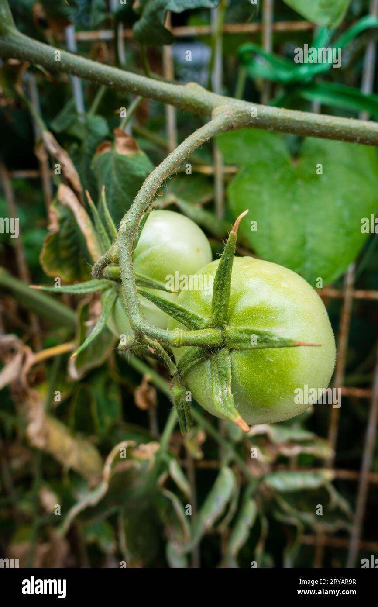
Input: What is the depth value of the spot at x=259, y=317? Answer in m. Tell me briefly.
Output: Maybe 0.224 m.
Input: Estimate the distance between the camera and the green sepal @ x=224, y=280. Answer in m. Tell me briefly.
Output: Around 0.212 m.
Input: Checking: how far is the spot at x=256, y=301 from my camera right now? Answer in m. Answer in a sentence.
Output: It's roughly 0.225 m from the lens.
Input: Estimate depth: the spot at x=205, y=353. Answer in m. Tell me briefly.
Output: Roughly 0.223 m.
